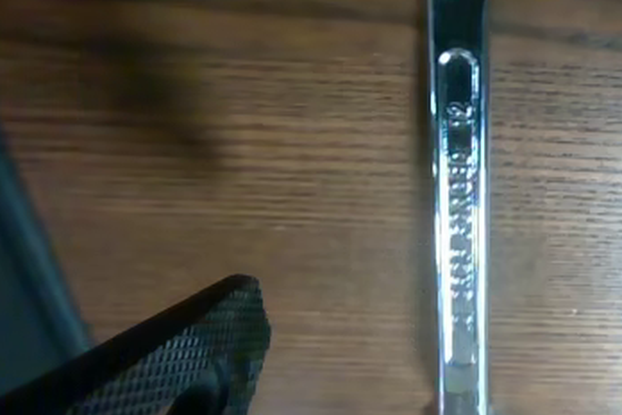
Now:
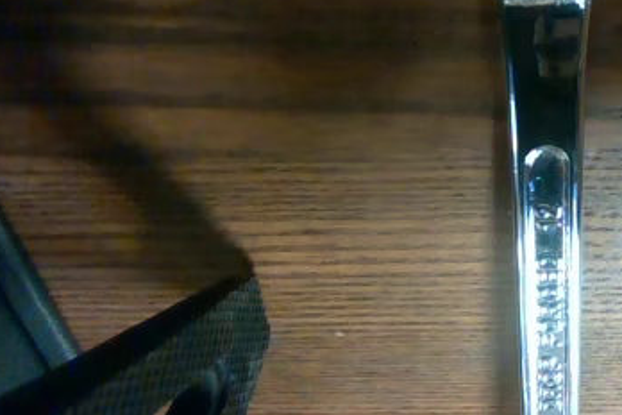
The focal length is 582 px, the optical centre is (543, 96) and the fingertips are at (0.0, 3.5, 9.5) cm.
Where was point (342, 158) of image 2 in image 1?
[287, 58]
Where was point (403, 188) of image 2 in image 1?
[339, 89]
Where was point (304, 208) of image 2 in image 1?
[253, 103]
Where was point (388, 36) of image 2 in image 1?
out of view
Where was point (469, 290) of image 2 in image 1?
[395, 191]
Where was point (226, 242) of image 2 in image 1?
[183, 132]
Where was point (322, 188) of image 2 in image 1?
[269, 85]
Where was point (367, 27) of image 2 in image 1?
out of view
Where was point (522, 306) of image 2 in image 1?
[438, 208]
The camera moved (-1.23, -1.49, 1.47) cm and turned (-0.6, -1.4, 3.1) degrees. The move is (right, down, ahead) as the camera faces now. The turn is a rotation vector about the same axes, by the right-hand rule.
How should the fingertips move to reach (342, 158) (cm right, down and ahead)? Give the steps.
Same point in image 1: (287, 58)
Lens distortion: small
With the camera's turn undone = (287, 58) rotated by (0.6, 1.4, -3.1) degrees = (302, 66)
Parallax in y = 66 - 158 = -92 px
Pixels from centre = 66 - 96 = -30 px
Depth = (focal length * move down - pixels from centre * move ahead) / parallax = (582 * (-1.49) - (-30) * 1.47) / (-92) = (-867.18 - (-44.1)) / (-92) = -823.08 / (-92) = 8.9 cm
Right of the camera = (x - centre x) * depth / focal length = (342 - 543) * 8.9 / 582 = -3.1 cm
Down from the camera = (y - centre y) * depth / focal length = (158 - 96) * 8.9 / 582 = 0.9 cm
Offset = (right, down, depth) - fingertips = (-3.1, 0.9, 8.9) - (0.0, 3.5, 9.5) = (-3.1, -2.6, -0.6) cm
Between the fingers? no
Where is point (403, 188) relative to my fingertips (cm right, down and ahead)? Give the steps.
Same point in image 1: (339, 89)
Lens distortion: small
With the camera's turn undone = (339, 89) rotated by (0.6, 1.4, -3.1) degrees = (355, 94)
Parallax in y = 94 - 188 = -94 px
Pixels from centre = 94 - 96 = -2 px
Depth = (focal length * move down - pixels from centre * move ahead) / parallax = (582 * (-1.49) - (-2) * 1.47) / (-94) = (-867.18 - (-2.94)) / (-94) = -864.24 / (-94) = 9.2 cm
Right of the camera = (x - centre x) * depth / focal length = (403 - 543) * 9.2 / 582 = -2.2 cm
Down from the camera = (y - centre y) * depth / focal length = (188 - 96) * 9.2 / 582 = 1.5 cm
Offset = (right, down, depth) - fingertips = (-2.2, 1.5, 9.2) - (0.0, 3.5, 9.5) = (-2.2, -2.0, -0.3) cm
Between the fingers? no
